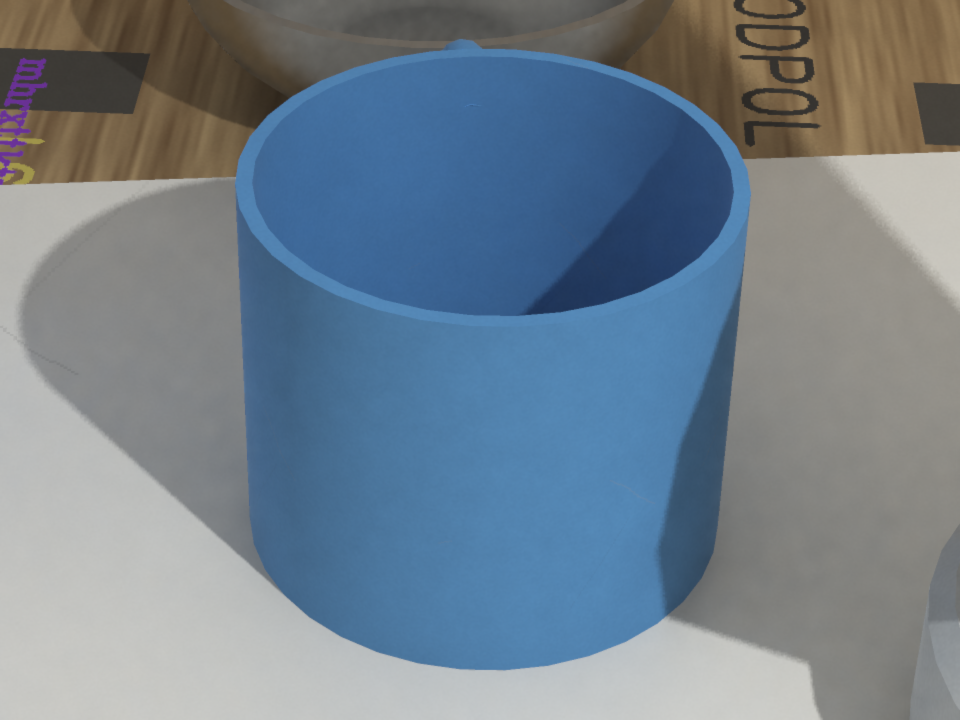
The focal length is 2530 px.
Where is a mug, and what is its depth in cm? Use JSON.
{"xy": [484, 422], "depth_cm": 42.4}
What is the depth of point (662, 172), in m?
0.481
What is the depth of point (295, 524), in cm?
45.9
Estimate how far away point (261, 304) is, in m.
0.439
